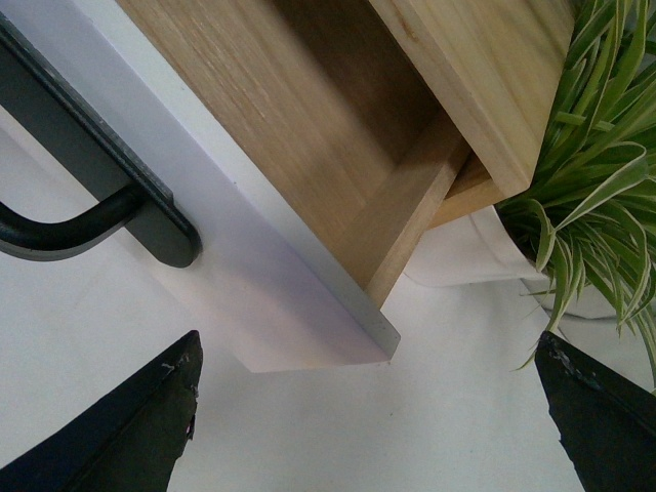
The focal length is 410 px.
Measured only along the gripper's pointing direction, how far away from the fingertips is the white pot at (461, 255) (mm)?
234 mm

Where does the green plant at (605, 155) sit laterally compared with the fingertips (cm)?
right: 18.1 cm

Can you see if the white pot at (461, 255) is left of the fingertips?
no

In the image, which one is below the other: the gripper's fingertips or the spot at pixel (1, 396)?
the spot at pixel (1, 396)

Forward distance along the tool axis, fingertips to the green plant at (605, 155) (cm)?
19.7 cm

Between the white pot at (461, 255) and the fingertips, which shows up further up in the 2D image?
the white pot at (461, 255)

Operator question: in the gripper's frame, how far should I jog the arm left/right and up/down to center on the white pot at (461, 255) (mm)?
right: 109 mm, down: 114 mm

